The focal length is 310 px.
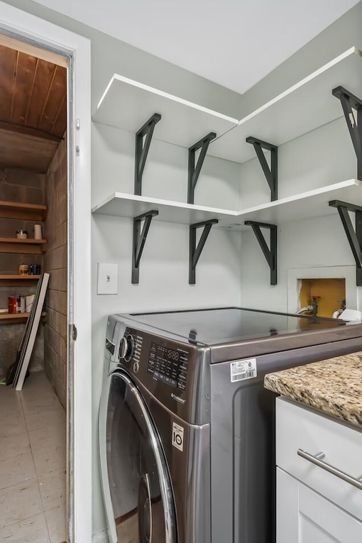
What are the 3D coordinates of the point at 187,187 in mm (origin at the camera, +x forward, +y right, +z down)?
(1631, 31, -436)

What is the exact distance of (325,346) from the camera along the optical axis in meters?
0.95

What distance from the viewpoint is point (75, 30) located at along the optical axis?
1.33 m

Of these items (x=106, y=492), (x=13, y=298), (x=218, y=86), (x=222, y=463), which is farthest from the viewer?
(x=13, y=298)

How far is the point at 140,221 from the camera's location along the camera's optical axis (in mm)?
1436

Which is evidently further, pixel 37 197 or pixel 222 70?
pixel 37 197

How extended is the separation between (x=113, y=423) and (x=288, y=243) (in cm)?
111

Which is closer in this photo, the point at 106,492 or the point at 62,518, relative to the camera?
the point at 106,492

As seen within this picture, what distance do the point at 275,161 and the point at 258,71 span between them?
0.48 m

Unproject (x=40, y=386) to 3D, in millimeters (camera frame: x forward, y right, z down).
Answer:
(3280, -1491, 1219)

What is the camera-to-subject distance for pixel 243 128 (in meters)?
1.42

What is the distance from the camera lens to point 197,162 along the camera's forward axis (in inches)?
60.9

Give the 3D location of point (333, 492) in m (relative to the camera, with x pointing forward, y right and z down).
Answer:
(0.60, 0.30, 0.43)

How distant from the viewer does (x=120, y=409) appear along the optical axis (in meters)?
1.03

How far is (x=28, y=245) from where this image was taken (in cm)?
385

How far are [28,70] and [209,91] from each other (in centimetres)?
121

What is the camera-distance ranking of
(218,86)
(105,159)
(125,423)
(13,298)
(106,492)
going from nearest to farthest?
(125,423) → (106,492) → (105,159) → (218,86) → (13,298)

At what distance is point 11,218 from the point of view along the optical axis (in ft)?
12.4

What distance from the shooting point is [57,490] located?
68.0 inches

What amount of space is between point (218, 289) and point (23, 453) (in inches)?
68.2

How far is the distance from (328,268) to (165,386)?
3.03 feet

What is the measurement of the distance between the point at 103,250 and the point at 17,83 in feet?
5.33

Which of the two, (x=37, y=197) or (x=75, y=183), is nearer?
(x=75, y=183)
